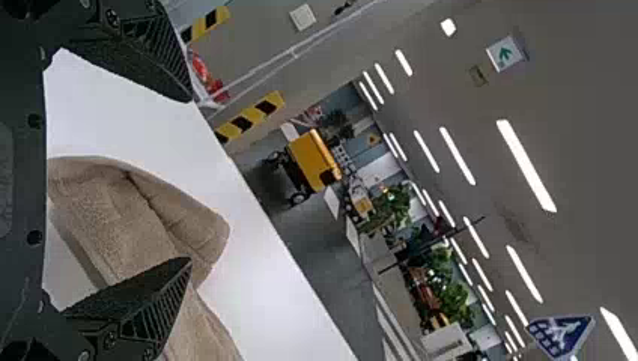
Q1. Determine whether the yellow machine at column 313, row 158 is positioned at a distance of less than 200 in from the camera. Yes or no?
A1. Yes

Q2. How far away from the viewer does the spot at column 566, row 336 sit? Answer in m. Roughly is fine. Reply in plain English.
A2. The spot at column 566, row 336 lies at roughly 2.69 m from the camera.

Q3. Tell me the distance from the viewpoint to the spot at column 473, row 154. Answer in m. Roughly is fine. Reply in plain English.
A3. The camera is separated from the spot at column 473, row 154 by 5.43 m.

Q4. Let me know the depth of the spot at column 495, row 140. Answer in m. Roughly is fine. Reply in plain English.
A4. From where the picture was taken, the spot at column 495, row 140 is about 4.31 m away.

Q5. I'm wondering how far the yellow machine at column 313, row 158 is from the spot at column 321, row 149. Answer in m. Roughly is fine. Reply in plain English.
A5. Measured point to point, the spot at column 321, row 149 and the yellow machine at column 313, row 158 are 0.15 m apart.

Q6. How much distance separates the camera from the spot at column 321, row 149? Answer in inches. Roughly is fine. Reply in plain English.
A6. The z-distance from the camera to the spot at column 321, row 149 is 160 in.

